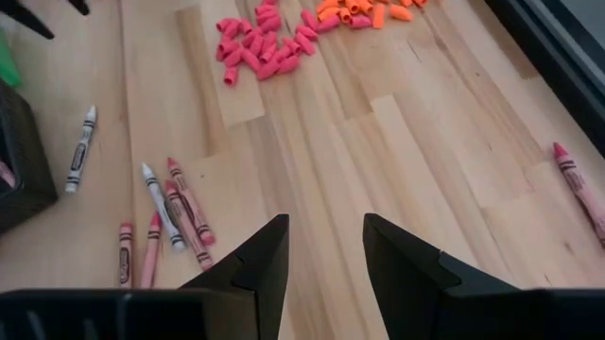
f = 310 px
If the items were listed from top to bottom as they appear in the image, would the magenta crayon seen at x=147, y=274 come before the stray red crayon seen at x=565, y=163?
Answer:
no
Panning a tight window horizontally from the magenta crayon seen at x=147, y=274 toward the stray red crayon seen at x=565, y=163: is that a pan to the right or left?
Answer:
right
To slide the stray red crayon seen at x=565, y=163 away from the magenta crayon seen at x=147, y=274, which way should I push it, right or left, from the camera's view?
Answer:
right
